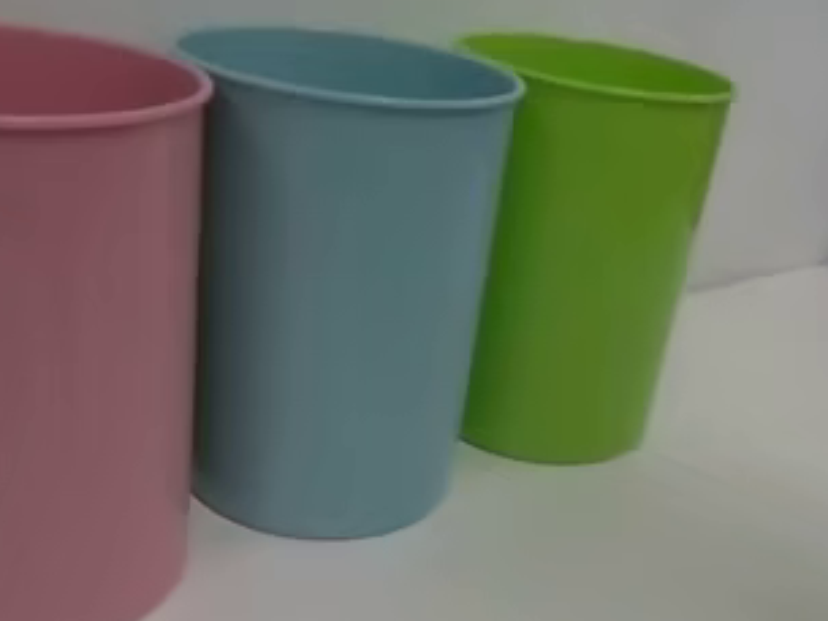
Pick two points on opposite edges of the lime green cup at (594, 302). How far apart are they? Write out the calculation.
Real size ~ 26.7 cm
Opposite edges: (594, 42), (594, 462)
Size in pixels = 462 - 42 = 420 px
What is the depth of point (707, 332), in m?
0.877
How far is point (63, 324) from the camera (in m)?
0.379
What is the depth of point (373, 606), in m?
0.508
